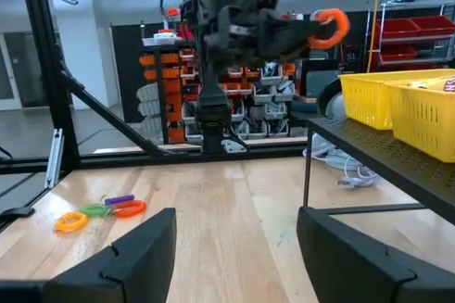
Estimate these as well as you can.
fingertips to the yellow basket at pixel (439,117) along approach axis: 13 centimeters
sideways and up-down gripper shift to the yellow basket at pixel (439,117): right by 17 centimeters / up by 1 centimeter
